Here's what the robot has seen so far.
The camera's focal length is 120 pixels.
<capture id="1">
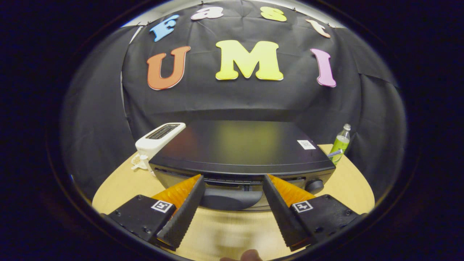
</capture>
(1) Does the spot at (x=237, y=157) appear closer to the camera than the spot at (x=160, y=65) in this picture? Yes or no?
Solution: Yes.
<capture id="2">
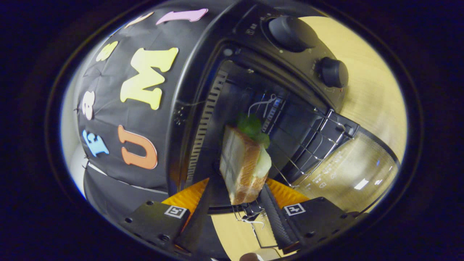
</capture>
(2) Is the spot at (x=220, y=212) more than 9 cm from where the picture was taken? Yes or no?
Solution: Yes.
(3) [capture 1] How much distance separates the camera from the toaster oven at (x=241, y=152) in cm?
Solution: The camera sees the toaster oven at (x=241, y=152) at a depth of 20 cm.
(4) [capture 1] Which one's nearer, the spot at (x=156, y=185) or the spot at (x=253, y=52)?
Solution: Between the spot at (x=156, y=185) and the spot at (x=253, y=52), the one more in the foreground is the spot at (x=156, y=185).
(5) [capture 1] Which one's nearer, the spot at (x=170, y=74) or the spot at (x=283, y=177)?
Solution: Between the spot at (x=170, y=74) and the spot at (x=283, y=177), the lens is nearest to the spot at (x=283, y=177).
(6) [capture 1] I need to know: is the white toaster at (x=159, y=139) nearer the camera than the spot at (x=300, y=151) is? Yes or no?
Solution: No.
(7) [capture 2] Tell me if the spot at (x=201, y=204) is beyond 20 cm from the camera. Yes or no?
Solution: No.
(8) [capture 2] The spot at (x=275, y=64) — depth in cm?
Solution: The z-distance from the camera to the spot at (x=275, y=64) is 7 cm.
